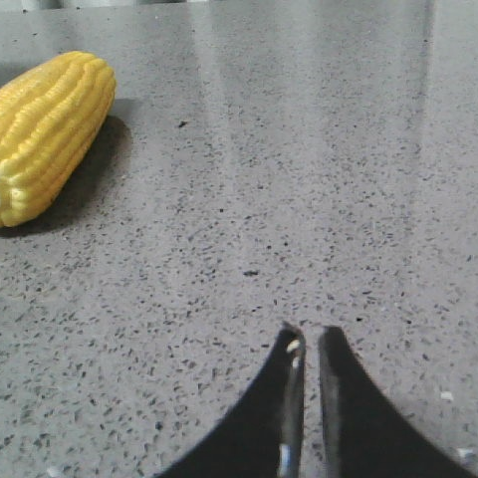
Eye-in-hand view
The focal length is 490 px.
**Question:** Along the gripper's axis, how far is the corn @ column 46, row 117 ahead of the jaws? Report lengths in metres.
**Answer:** 0.136 m

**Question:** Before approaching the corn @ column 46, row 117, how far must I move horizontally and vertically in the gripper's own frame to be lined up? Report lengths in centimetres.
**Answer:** Left: 12.2 cm and up: 3.9 cm

